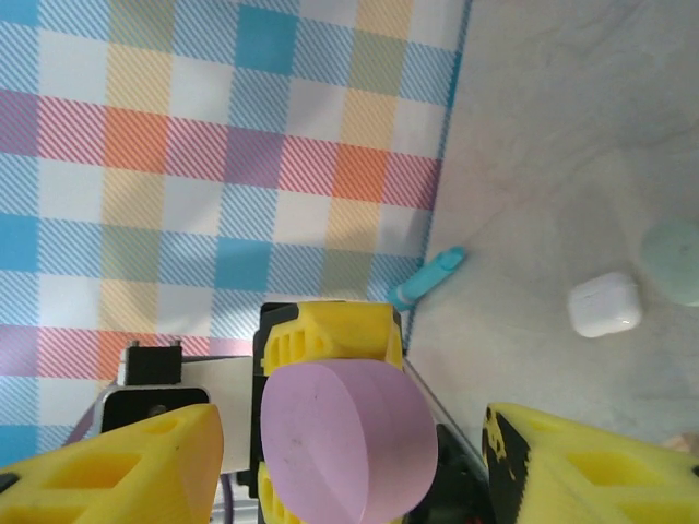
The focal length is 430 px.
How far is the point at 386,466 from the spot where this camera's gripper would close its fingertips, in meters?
0.011

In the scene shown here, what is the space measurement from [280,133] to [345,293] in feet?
0.948

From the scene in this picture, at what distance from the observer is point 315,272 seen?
738 mm

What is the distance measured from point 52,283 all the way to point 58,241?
6.7cm

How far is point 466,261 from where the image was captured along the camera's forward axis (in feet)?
1.896

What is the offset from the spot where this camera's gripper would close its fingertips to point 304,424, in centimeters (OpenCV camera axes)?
(-1.2, 0.5, 1.4)

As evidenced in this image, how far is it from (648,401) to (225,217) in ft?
1.926

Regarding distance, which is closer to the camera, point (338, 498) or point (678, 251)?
point (338, 498)

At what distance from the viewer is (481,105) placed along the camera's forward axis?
58.0 cm

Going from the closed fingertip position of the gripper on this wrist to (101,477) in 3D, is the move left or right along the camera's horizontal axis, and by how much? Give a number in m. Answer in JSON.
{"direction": "left", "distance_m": 0.042}

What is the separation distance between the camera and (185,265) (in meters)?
0.693

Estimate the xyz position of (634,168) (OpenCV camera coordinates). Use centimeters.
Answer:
(22.8, -7.5, 33.4)

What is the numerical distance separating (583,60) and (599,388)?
0.297 metres

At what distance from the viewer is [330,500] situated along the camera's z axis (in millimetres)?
98

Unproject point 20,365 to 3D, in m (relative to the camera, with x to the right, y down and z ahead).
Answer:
(-0.514, 0.161, 0.674)

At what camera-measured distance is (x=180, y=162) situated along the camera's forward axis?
0.658 m

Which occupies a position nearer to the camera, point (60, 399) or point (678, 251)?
point (678, 251)

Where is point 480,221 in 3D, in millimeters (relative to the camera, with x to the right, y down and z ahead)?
(175, -55, 553)

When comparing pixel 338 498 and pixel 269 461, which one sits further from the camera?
pixel 269 461

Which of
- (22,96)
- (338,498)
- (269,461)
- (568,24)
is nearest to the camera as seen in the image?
(338,498)

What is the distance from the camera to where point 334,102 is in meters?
0.685

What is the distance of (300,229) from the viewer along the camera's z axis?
0.718 m

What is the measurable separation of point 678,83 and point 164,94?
2.023 ft

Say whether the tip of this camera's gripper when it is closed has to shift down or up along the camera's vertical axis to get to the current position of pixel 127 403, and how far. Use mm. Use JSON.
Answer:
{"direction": "down", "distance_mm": 19}

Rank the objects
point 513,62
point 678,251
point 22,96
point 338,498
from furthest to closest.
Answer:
point 22,96 → point 513,62 → point 678,251 → point 338,498

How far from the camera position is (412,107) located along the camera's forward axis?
711mm

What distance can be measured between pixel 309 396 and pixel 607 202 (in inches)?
13.76
